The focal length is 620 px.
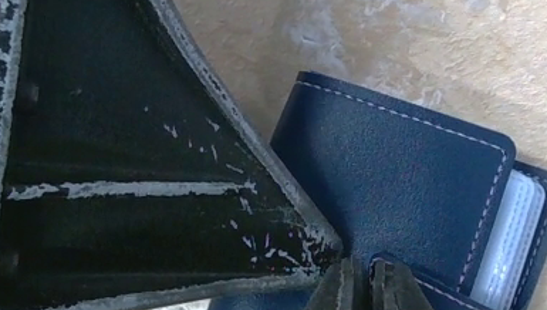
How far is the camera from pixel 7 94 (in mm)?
101

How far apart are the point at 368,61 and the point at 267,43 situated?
3.0cm

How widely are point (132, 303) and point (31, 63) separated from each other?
0.155 ft

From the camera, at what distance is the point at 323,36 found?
17.8 centimetres

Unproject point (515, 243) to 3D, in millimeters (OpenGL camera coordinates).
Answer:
(59, -22, -144)

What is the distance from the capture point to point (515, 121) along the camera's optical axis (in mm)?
164

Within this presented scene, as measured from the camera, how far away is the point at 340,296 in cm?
11.5

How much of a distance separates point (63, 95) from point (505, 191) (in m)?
0.100

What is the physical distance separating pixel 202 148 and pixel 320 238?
0.121ft

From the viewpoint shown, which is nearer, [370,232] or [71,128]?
[71,128]

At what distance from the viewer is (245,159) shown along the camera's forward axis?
13.2cm

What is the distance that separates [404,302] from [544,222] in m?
0.061

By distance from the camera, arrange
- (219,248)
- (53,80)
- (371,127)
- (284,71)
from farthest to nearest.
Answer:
(284,71)
(371,127)
(219,248)
(53,80)

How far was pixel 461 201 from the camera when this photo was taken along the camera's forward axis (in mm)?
146

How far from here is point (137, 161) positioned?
12.1 centimetres

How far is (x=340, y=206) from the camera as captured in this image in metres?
0.155

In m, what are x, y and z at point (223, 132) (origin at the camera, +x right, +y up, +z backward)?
(-0.010, 0.004, -0.128)

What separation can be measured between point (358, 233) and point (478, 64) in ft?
0.195

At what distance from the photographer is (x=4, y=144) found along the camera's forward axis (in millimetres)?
102

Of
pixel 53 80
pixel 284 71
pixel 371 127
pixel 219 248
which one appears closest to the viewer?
pixel 53 80

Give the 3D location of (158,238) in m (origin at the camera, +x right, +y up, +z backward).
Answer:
(-0.022, -0.016, -0.127)

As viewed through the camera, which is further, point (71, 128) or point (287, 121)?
point (287, 121)
